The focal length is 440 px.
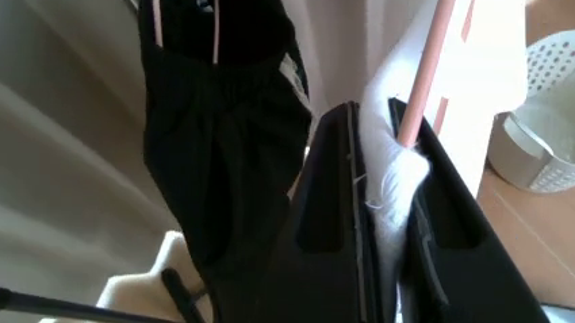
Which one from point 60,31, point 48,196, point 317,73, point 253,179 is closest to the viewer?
point 253,179

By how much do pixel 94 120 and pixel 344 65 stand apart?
2.091 ft

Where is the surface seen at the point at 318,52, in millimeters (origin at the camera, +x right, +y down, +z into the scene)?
(78, -265, 1040)

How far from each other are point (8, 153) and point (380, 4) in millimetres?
779

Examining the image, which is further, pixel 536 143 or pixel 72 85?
pixel 536 143

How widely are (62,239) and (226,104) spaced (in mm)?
767

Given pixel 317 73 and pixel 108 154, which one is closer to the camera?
pixel 108 154

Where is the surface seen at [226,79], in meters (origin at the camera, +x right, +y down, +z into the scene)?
(-0.046, -0.065, 0.345)

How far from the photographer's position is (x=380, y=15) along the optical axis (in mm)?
1029

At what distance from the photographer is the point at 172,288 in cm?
130.0

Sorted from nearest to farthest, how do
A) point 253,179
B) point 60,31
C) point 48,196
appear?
1. point 253,179
2. point 60,31
3. point 48,196

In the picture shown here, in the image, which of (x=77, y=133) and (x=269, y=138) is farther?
(x=77, y=133)

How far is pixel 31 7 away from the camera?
553mm

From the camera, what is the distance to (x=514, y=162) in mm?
1130

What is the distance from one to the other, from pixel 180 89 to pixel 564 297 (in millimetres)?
1249

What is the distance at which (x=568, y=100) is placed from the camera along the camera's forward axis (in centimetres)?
123.2

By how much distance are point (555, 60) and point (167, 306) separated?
129.1cm

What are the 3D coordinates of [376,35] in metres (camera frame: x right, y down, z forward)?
(0.233, -0.326, 1.098)

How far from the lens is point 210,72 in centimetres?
31.6

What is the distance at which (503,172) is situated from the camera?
1223 millimetres

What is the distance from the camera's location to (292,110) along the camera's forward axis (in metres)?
0.471

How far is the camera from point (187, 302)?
127.9 centimetres

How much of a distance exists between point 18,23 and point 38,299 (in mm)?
375
